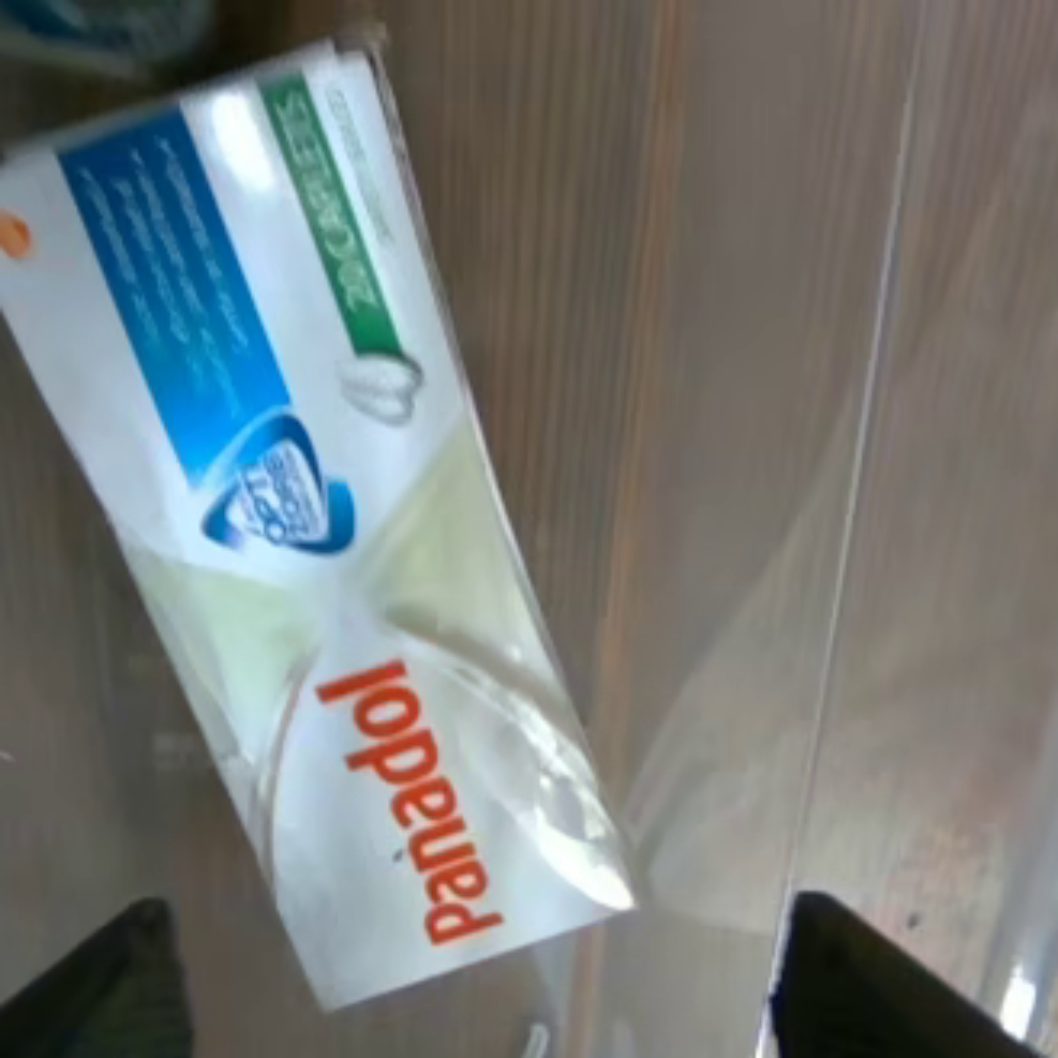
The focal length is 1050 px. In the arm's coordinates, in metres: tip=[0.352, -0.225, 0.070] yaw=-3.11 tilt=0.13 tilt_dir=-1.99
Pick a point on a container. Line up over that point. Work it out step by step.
Container: at (844, 236)
Going straight down, the gripper lands at: (467, 728)
Gap right in the image ≈ 0.058 m
Gap up in the image ≈ 0.060 m
Image right, in the arm's axes = (cos(yaw), sin(yaw)) = (cos(-3.11), sin(-3.11)) = (-1.000, -0.032)
Image up, in the arm's axes = (-sin(yaw), cos(yaw)) = (0.032, -1.000)
Move = gap right × image right + gap up × image up = 0.058 × (-1.000, -0.032) + 0.060 × (0.032, -1.000) = (-0.056, -0.062) m
Target = tip + move = (0.352, -0.225) + (-0.056, -0.062) = (0.296, -0.287) m
Length of the move = √((-0.056)² + (-0.062)²) = 0.084 m
Lined up before moving (within 0.02 m)? 0.084 ≥ 0.02, so no
